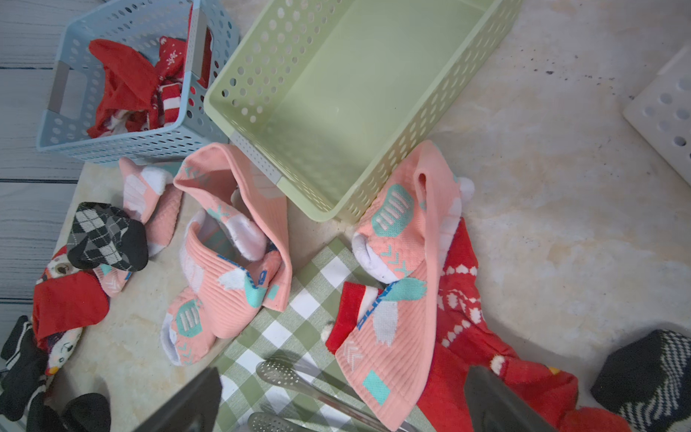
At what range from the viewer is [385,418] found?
18.8 cm

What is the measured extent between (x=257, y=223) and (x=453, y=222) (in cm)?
18.6

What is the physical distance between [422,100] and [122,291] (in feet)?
1.612

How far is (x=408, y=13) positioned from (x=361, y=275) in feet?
0.958

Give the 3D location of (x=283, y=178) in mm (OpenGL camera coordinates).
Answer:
(-56, 30, -228)

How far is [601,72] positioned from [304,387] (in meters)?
0.402

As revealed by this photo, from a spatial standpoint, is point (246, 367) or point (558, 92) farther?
point (246, 367)

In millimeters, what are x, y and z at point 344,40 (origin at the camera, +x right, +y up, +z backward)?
(-2, 207, -330)

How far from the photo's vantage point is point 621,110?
0.750 ft

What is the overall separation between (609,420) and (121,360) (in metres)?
0.551

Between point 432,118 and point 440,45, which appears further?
point 440,45

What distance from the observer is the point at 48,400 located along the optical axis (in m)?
0.393

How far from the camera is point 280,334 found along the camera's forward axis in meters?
0.274

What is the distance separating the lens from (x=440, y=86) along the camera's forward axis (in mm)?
207

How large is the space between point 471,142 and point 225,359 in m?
0.351

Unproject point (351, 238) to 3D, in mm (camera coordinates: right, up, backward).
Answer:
(6, -25, -285)

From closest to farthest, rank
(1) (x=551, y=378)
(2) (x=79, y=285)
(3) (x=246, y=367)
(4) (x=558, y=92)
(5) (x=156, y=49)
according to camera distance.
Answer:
(1) (x=551, y=378), (4) (x=558, y=92), (3) (x=246, y=367), (2) (x=79, y=285), (5) (x=156, y=49)

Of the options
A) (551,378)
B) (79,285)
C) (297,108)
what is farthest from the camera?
(79,285)

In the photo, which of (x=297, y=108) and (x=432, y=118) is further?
(x=297, y=108)

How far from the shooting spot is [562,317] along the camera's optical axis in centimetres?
21.2

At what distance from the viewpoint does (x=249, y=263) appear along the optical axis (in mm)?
298

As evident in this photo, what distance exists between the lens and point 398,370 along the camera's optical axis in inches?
7.77

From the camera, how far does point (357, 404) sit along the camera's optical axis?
242 mm
